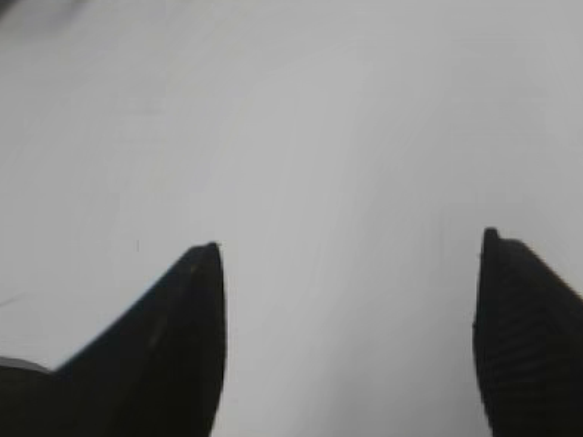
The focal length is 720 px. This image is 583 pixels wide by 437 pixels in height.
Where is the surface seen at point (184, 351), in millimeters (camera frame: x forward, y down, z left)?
(98, 17, 14)

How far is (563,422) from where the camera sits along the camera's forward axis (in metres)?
0.084

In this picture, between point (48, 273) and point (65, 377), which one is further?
point (48, 273)

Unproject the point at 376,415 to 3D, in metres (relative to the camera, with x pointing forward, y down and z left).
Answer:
(0.325, 0.085, -0.037)

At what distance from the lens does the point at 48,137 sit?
0.404 m

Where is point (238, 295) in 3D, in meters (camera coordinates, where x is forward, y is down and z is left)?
(0.354, 0.036, 0.024)

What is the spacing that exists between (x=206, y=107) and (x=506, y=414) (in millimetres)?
322

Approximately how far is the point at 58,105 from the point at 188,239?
0.115 metres

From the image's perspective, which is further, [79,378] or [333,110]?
[333,110]

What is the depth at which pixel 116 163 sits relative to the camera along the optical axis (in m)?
0.393

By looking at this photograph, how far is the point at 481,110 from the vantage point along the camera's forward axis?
0.394 m

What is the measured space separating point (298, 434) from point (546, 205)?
16.6 centimetres

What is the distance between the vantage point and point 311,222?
36.9cm

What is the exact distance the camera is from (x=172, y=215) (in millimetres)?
377

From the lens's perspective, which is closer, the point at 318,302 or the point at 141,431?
the point at 141,431

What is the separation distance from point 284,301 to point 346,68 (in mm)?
144

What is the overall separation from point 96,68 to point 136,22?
1.56 inches

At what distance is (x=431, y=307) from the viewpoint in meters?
0.345

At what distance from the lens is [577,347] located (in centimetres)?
8.5

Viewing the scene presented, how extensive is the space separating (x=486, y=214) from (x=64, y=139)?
22.7cm

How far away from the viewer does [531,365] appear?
0.312 ft
